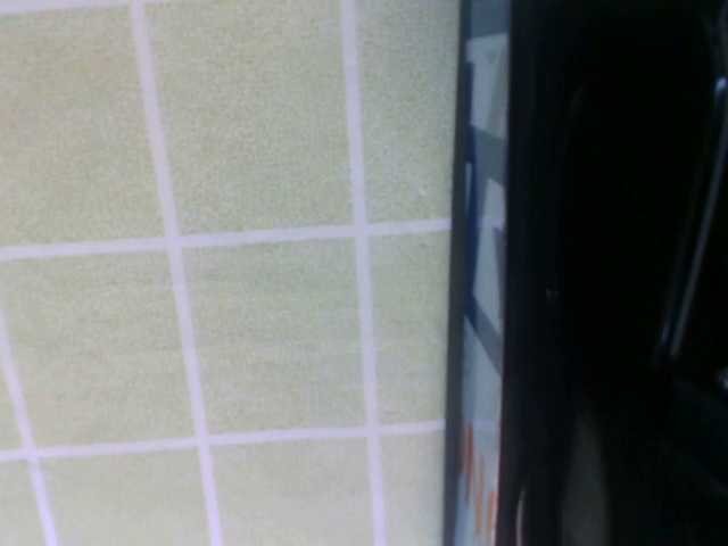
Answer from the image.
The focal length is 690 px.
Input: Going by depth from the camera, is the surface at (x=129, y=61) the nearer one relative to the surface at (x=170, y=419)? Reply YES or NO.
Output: YES
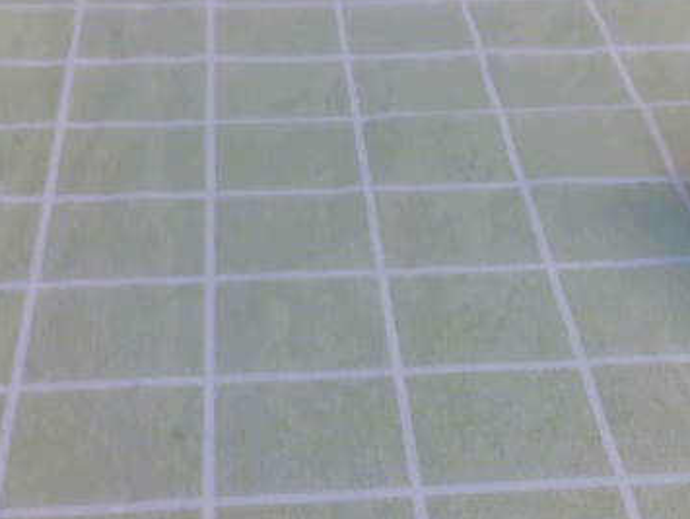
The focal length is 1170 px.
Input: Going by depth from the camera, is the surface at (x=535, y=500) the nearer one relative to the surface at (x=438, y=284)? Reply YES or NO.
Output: YES
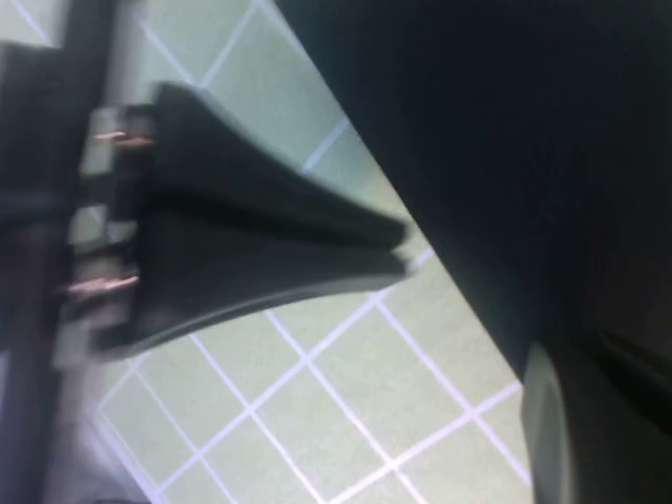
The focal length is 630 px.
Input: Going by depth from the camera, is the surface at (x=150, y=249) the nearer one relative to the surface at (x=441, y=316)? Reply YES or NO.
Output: YES
